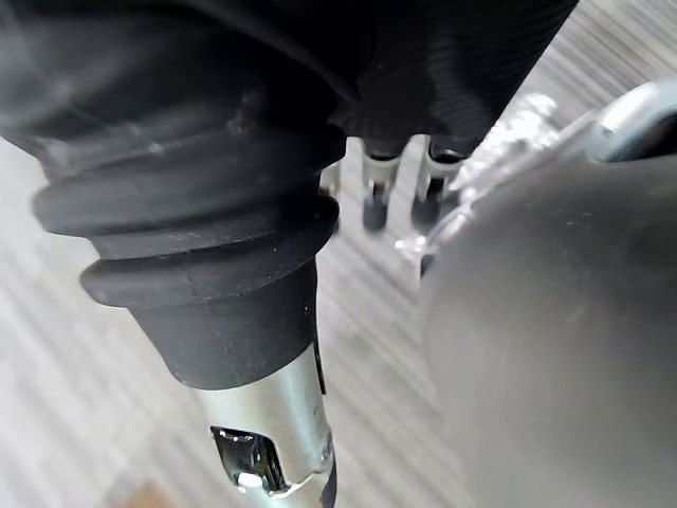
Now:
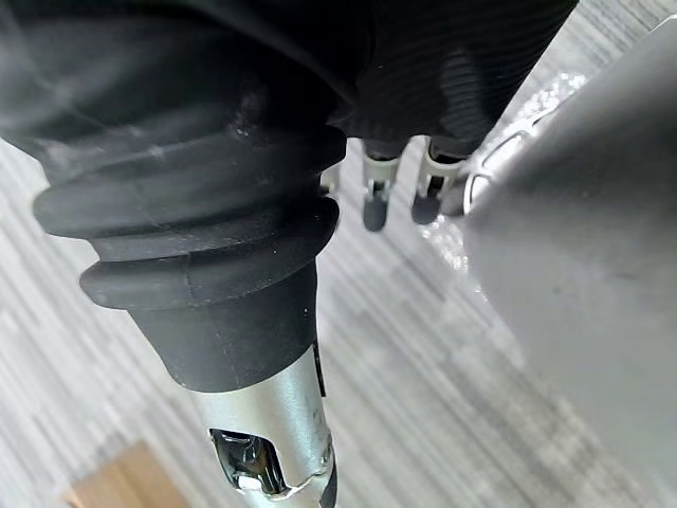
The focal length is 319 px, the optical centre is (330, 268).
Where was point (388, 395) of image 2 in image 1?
[391, 413]
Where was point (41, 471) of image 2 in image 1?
out of view
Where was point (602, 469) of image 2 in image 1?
hidden
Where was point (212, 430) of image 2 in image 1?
on the gripper
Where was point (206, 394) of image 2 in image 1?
on the gripper
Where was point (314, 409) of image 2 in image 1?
on the gripper
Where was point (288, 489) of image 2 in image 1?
on the gripper
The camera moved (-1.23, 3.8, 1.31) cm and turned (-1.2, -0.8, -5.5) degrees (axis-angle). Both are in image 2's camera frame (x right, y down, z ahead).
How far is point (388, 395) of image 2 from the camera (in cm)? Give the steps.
Match in image 1: (391, 413)
Lens distortion: small
Without the rotation = (391, 413) rotated by (1.2, 0.8, 5.5) degrees = (381, 411)
Parallax in y = 411 - 395 = 16 px
Pixels from centre = 411 - 268 = 143 px
Depth = (focal length × move down - pixels from centre × move ahead) / parallax = (319 × 3.8 - 143 × 1.31) / 16 = (1212.2 - 187.33) / 16 = 1024.87 / 16 = 64.1 cm
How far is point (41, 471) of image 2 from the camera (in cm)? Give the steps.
Match in image 1: out of view, so can't triangulate
Depth by eye ≈ 108.6 cm
